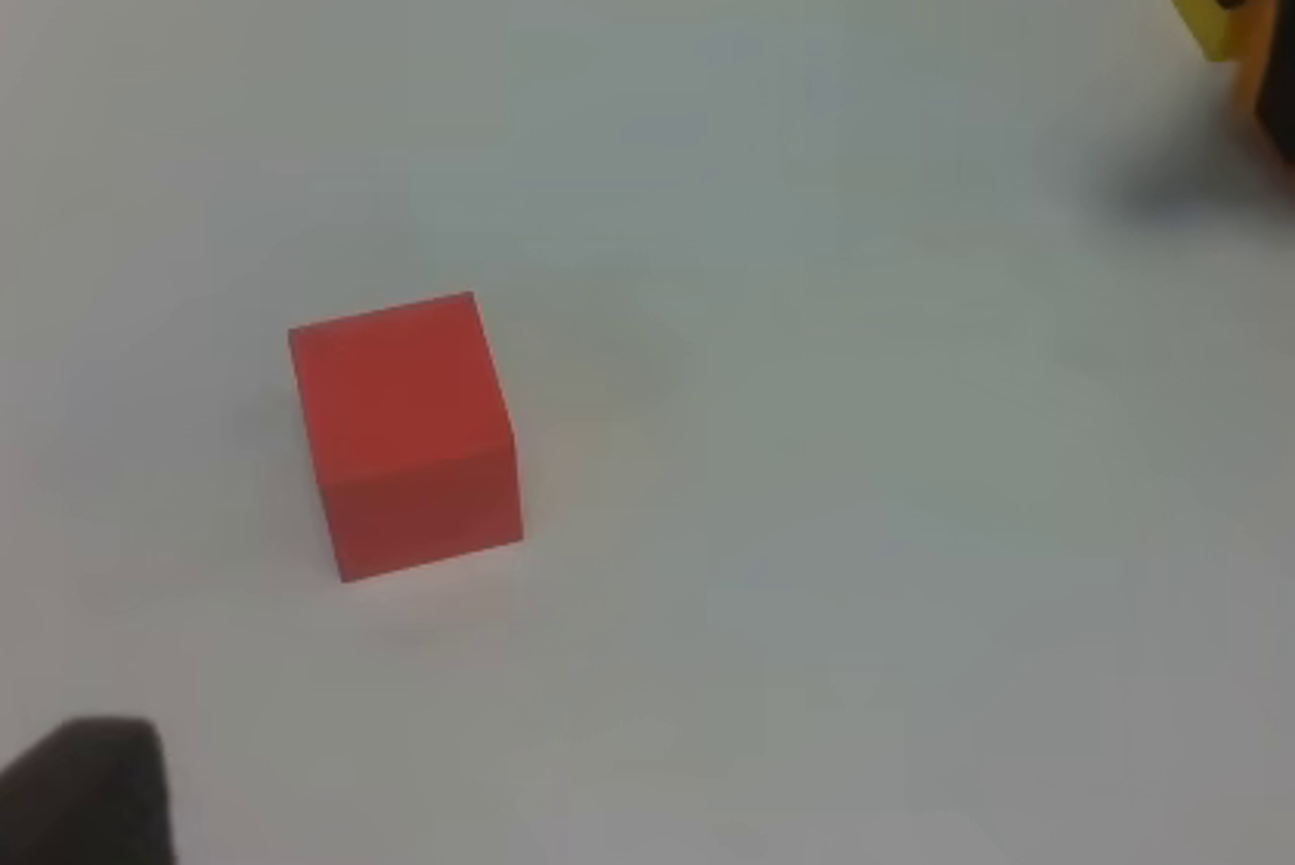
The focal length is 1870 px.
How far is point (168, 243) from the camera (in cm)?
45.8
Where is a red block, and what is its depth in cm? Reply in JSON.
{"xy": [401, 385], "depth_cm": 38.6}
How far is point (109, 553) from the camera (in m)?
0.41
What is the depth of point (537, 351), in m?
0.44
